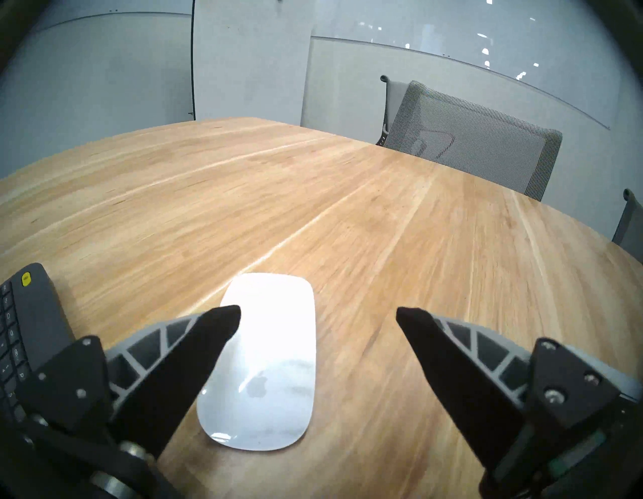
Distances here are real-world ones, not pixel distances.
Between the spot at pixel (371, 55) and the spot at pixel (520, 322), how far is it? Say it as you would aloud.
Eight feet
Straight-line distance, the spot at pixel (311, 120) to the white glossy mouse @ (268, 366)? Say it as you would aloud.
Nine feet
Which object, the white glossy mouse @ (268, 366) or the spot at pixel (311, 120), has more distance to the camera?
The spot at pixel (311, 120)
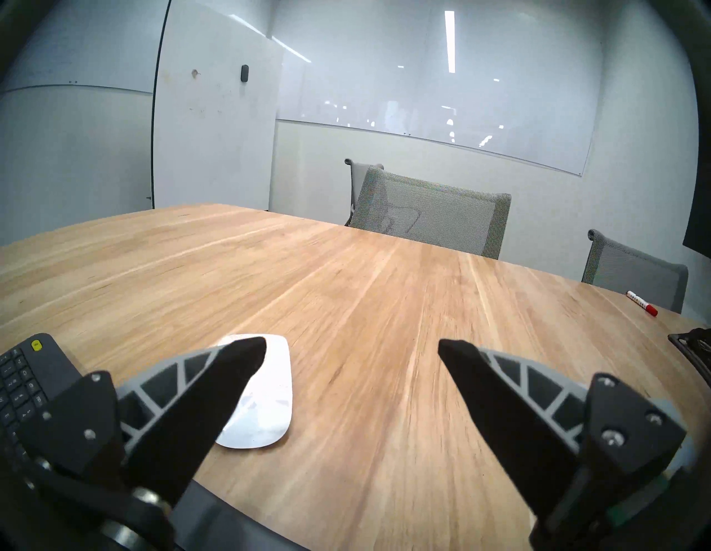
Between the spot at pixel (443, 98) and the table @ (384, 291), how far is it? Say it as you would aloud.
Eight feet
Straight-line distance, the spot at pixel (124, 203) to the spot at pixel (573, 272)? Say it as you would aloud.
Twelve feet
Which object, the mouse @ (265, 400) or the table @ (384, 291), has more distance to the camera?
The table
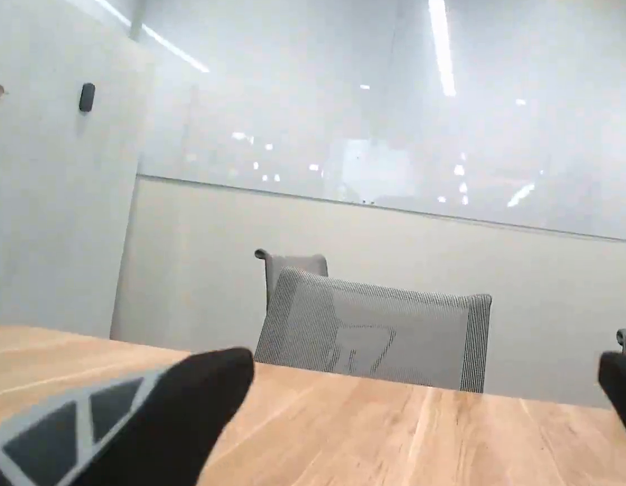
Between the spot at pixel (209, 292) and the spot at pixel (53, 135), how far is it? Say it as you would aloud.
Four feet
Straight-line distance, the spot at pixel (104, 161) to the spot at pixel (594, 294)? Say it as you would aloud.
Eight feet
